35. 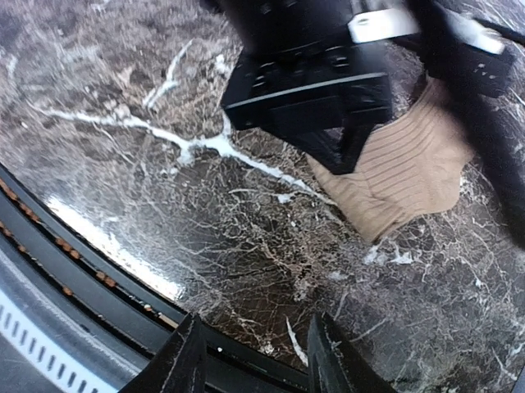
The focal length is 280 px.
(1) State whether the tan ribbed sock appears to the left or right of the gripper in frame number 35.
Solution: right
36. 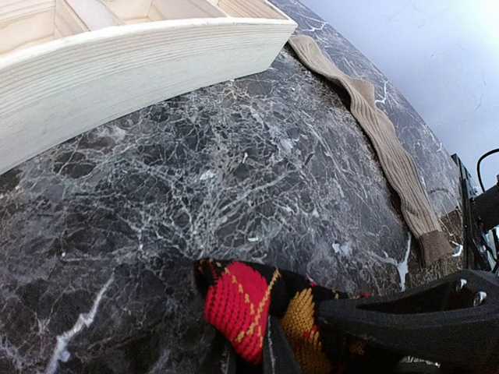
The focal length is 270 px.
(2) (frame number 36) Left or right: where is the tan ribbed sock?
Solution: right
